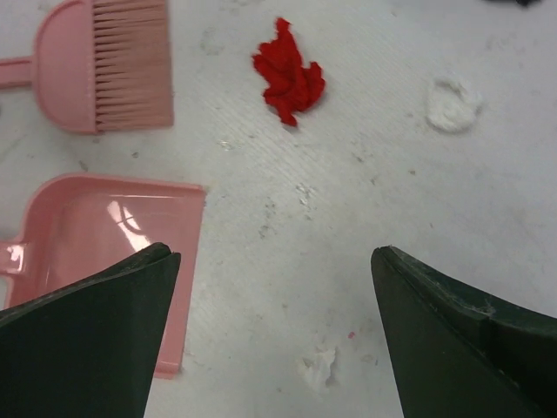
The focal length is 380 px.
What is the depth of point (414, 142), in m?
0.29
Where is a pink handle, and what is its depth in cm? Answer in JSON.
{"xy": [2, 73], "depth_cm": 32.5}
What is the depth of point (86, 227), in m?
0.30
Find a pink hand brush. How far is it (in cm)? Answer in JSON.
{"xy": [97, 70], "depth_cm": 31.6}
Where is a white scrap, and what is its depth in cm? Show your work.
Position in the image: (452, 99)
Edges: (441, 129), (463, 80)
Span in pixels = sqrt((463 - 441)**2 + (129 - 80)**2) = 54 px
Actual span ~ 4.0 cm
Distance from the camera = focal length * actual span / span in pixels = 380 * 4.0 / 54 = 28.1 cm
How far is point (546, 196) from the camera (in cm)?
28.1
